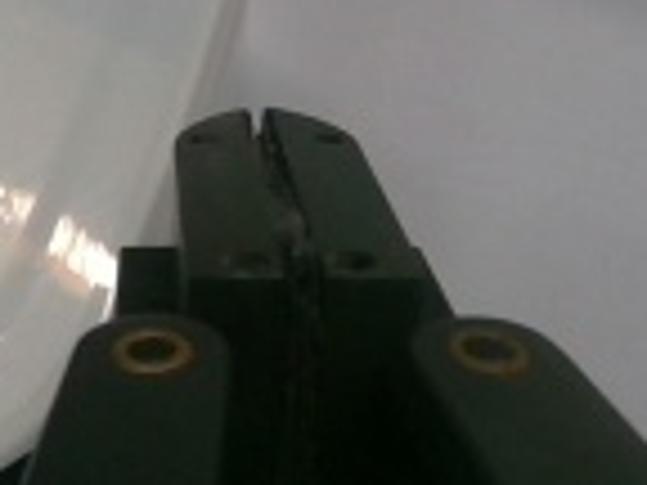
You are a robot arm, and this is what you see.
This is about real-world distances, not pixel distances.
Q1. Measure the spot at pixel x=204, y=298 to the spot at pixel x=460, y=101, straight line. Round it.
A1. 0.13 meters

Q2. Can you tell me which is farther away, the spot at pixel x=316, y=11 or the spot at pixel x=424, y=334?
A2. The spot at pixel x=316, y=11

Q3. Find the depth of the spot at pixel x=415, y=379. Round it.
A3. 0.07 meters

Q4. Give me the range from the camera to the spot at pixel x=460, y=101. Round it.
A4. 0.20 meters

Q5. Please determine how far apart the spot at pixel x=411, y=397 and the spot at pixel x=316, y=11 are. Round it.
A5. 0.14 meters

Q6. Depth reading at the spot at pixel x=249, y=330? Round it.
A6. 0.08 meters

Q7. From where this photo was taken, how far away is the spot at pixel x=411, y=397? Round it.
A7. 0.07 meters

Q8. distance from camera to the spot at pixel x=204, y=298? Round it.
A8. 0.08 meters

